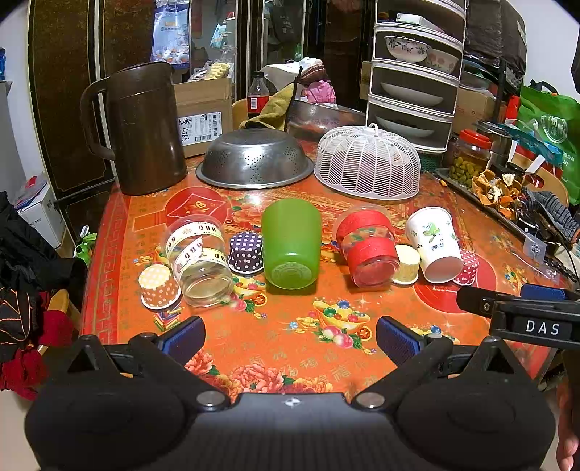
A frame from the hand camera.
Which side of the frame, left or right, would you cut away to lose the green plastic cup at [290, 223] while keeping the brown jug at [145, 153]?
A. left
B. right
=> B.
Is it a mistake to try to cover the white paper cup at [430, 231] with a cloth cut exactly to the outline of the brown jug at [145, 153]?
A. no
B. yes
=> A.
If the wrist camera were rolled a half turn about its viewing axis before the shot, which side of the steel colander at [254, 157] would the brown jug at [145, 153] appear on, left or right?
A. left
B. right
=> B.
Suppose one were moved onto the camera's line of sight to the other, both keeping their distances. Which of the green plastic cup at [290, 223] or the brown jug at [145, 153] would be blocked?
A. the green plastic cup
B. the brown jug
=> B.
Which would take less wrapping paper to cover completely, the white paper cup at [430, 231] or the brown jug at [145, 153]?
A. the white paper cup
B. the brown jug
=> A.
